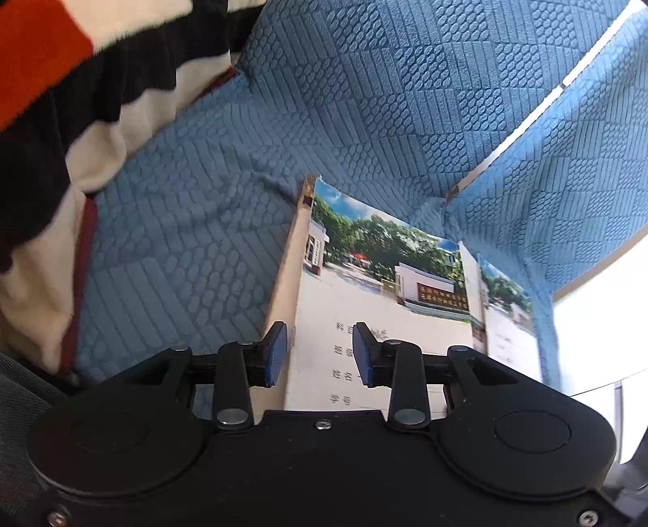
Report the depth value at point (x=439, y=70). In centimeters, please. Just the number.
30
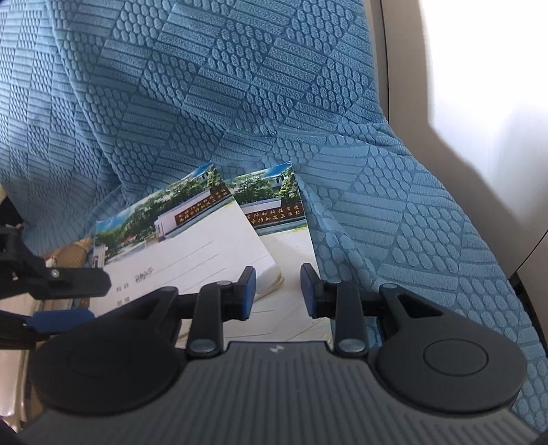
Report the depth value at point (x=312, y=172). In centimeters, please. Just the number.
25
